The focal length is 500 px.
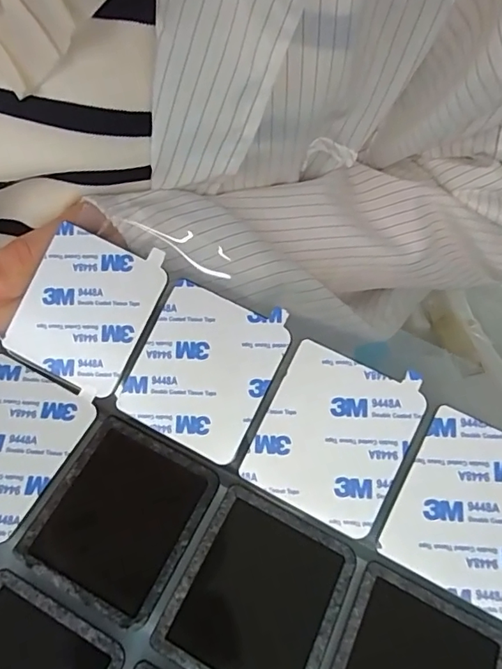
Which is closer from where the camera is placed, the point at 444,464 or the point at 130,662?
the point at 130,662

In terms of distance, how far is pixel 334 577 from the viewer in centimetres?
16.8

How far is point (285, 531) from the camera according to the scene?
0.174 m

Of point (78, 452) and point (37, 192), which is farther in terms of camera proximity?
point (37, 192)

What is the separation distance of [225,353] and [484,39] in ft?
0.494

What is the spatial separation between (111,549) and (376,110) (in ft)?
0.662

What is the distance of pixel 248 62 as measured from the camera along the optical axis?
16.8 centimetres

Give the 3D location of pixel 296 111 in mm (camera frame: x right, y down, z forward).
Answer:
(18, -88, 196)

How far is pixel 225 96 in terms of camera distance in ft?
0.577

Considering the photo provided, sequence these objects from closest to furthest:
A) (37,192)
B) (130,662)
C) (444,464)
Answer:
(130,662), (444,464), (37,192)

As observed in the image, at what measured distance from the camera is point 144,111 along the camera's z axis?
0.185 m

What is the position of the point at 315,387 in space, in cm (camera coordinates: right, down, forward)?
(2.3, 1.9, 18.2)

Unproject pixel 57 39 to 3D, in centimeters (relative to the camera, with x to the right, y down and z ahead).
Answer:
(-6.5, -10.0, 16.5)

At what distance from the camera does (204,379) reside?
18.7 centimetres

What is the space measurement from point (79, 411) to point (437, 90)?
0.199 m

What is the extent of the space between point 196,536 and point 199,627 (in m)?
0.026

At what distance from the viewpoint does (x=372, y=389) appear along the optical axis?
18.0 centimetres

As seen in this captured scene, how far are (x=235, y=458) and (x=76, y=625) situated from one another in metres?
0.071

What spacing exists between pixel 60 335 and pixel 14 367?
2.2cm

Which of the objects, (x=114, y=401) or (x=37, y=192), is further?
(x=37, y=192)

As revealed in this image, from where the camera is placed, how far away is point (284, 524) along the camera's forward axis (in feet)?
0.575

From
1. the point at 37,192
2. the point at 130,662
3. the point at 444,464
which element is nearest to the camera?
the point at 130,662

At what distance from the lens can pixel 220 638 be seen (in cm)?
15.7
